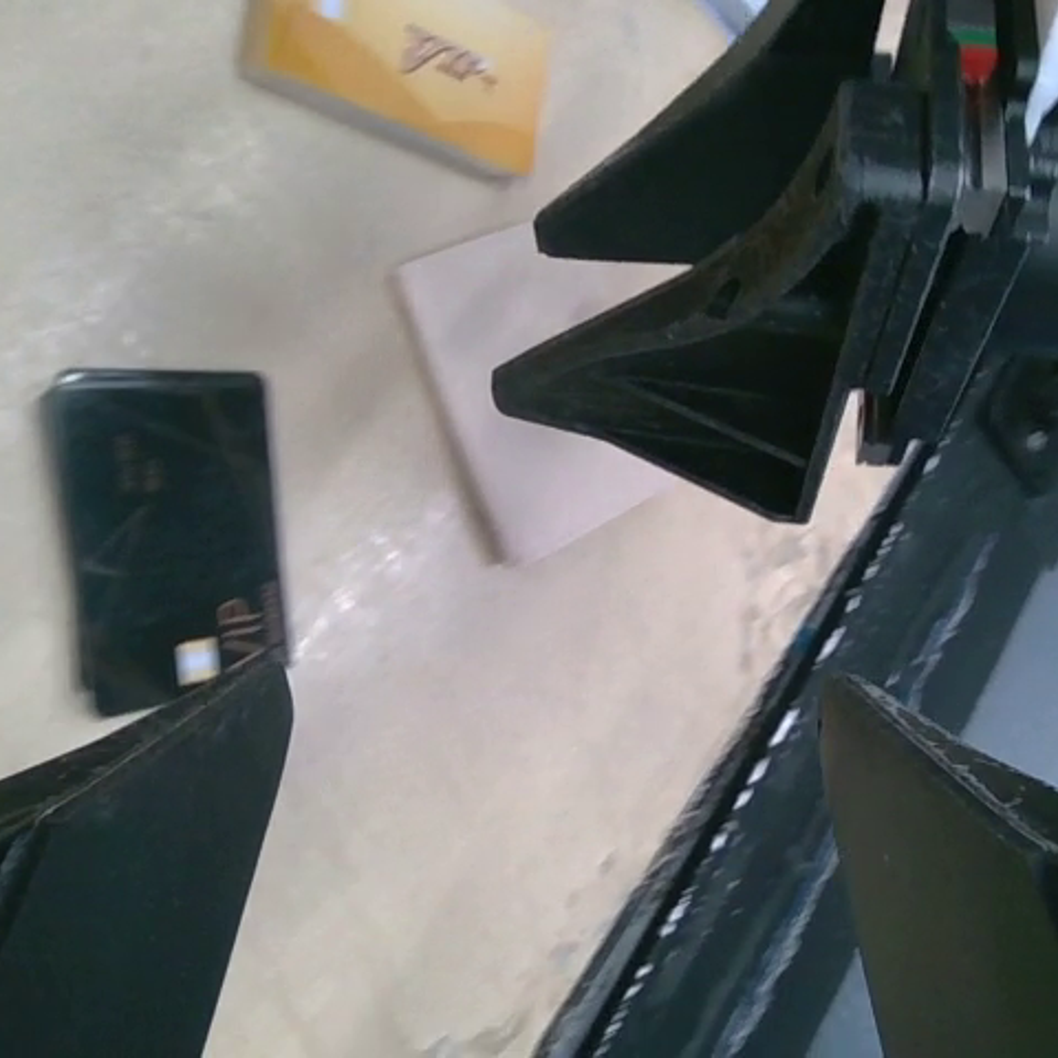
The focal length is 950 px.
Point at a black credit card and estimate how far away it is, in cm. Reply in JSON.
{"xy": [155, 430], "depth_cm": 25.2}
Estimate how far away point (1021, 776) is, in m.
0.10
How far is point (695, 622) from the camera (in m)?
0.39
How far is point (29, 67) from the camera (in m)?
0.24
